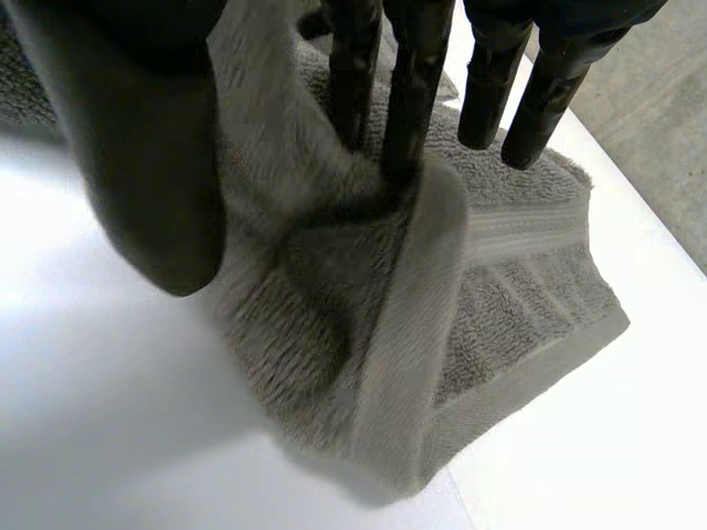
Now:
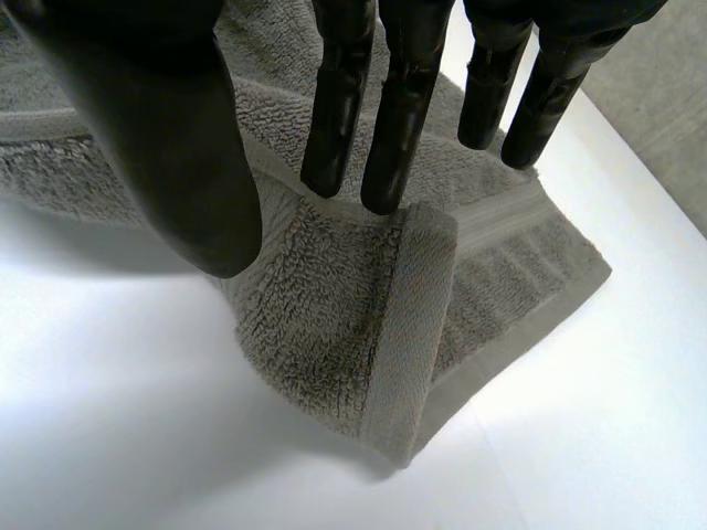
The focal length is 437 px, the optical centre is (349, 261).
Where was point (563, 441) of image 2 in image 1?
[563, 497]
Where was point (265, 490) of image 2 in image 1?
out of view
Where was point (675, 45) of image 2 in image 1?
[637, 27]
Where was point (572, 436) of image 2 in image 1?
[573, 489]
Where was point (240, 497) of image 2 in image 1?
out of view
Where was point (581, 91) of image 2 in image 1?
hidden
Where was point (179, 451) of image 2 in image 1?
out of view
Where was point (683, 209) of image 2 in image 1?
[646, 200]
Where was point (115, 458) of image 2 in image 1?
out of view
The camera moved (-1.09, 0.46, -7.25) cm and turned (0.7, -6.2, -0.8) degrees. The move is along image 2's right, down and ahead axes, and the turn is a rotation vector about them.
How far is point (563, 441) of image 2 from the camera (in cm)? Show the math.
Match in image 1: (563, 497)
Lens distortion: small
With the camera's turn undone = (563, 497) rotated by (-0.7, 6.2, 0.8) degrees = (623, 522)
Shift in y = 522 - 441 = 81 px
Pixels from centre = 522 - 261 = 261 px
Depth = (focal length * move down - pixels from centre * move ahead) / shift = (437 * 0.46 - 261 * (-7.25)) / 81 = (201.02 - (-1892.25)) / 81 = 2093.27 / 81 = 25.8 cm
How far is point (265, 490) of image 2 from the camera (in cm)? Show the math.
Match in image 1: out of view, so can't triangulate
Depth ≈ 16.7 cm
